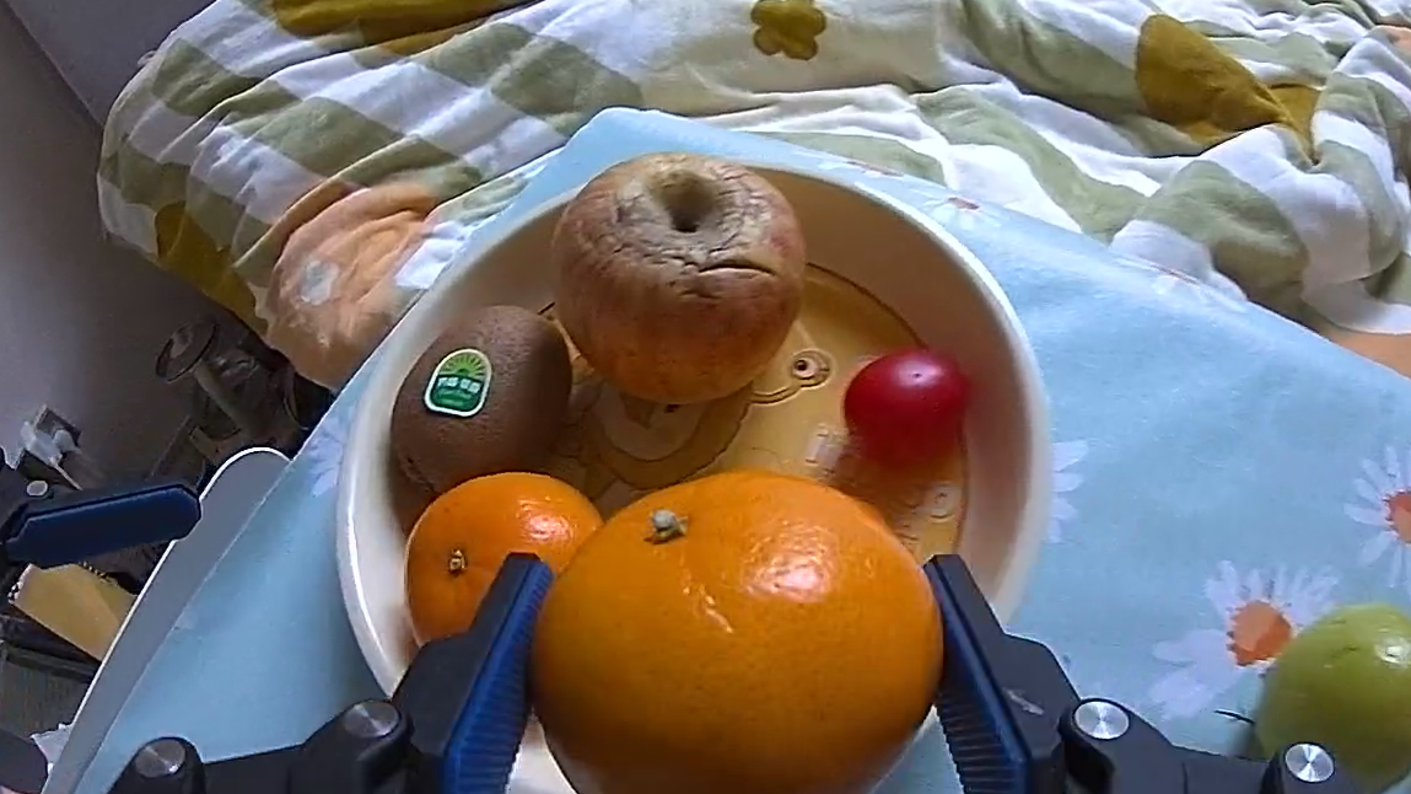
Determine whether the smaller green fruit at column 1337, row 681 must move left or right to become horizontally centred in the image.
Left

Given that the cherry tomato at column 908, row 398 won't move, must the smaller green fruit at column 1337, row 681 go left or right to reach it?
Left

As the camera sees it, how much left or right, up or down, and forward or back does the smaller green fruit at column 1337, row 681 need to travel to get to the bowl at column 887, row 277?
9.0 centimetres to the left; 10.0 centimetres up; 10.8 centimetres forward

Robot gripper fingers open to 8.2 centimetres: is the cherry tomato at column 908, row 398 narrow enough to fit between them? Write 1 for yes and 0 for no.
1

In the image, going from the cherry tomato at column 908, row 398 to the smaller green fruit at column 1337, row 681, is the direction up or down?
Down

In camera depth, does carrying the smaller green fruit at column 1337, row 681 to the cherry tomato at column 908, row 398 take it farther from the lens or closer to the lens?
Farther

